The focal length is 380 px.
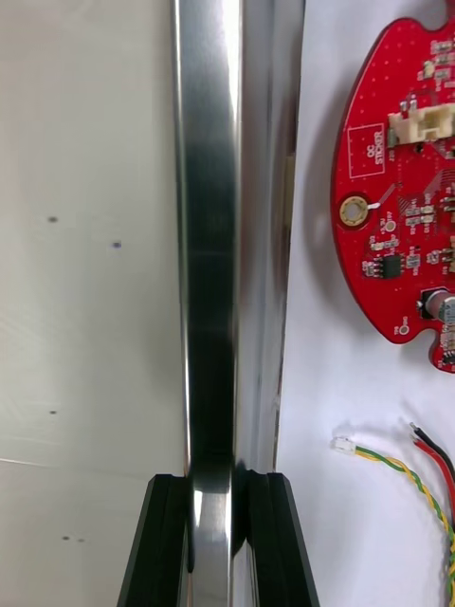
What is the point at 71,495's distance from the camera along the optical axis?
13.9 cm

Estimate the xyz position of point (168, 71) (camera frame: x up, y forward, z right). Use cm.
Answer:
(5.6, 8.9, -1.2)

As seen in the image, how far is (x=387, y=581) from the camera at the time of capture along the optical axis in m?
0.141

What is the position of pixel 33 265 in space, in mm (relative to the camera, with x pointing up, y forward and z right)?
(11, 109, -54)

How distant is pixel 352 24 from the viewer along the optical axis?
0.087m

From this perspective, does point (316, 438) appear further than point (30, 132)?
Yes

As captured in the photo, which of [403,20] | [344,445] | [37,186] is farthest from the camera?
[344,445]

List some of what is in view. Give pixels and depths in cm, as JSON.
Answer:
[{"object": "round red circuit board", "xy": [398, 191], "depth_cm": 9.1}]

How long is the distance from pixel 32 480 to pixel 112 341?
6.9 cm

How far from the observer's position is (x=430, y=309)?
0.098 metres

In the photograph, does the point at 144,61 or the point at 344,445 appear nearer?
the point at 144,61

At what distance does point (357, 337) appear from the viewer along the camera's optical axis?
109 millimetres

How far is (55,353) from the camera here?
118 millimetres

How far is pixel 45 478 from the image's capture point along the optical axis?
137mm

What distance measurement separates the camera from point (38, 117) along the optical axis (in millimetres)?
94

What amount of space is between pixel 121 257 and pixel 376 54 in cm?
7.9

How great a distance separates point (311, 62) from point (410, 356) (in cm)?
8.5

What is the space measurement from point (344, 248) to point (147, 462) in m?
0.096
